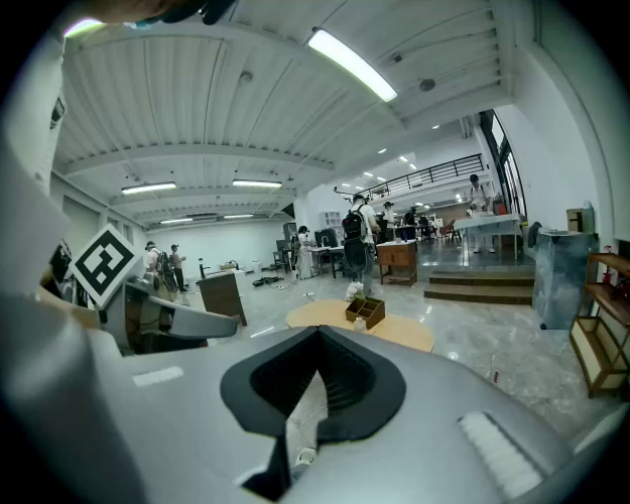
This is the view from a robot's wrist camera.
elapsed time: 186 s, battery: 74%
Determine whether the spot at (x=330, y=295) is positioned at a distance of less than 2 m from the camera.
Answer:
No.
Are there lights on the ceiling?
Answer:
Yes, there are several lights on the ceiling.
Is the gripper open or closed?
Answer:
The gripper is open.
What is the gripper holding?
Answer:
nothing
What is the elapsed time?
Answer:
The elapsed time is 186 s.
